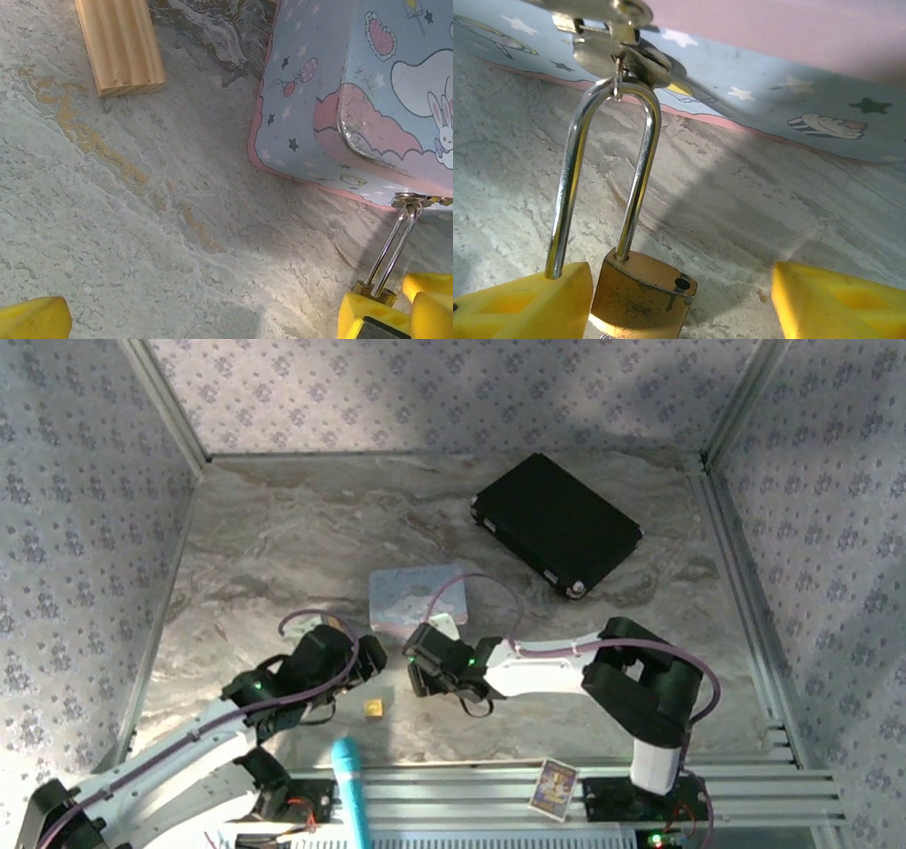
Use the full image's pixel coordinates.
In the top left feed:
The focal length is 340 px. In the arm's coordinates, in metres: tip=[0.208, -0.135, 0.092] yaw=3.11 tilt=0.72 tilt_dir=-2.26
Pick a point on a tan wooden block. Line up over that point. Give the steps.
Tan wooden block: pixel (116, 34)
Going straight down, the gripper lands at: (160, 274)
Offset right in the image ≈ -0.026 m
Offset up in the image ≈ 0.106 m
Image right, in the arm's axes = (cos(yaw), sin(yaw)) = (cos(3.11), sin(3.11)) = (-1.000, 0.032)
Image up, in the arm's axes = (-sin(yaw), cos(yaw)) = (-0.032, -1.000)
Move = offset right * image right + offset up * image up = -0.026 * (-1.000, 0.032) + 0.106 * (-0.032, -1.000) = (0.023, -0.107) m
Target = tip + move = (0.208, -0.135) + (0.023, -0.107) = (0.231, -0.242) m
Distance to move = sqrt(0.023^2 + (-0.107)^2) = 0.109 m
Lined up before moving (within 0.02 m)? 0.109 >= 0.02, so no
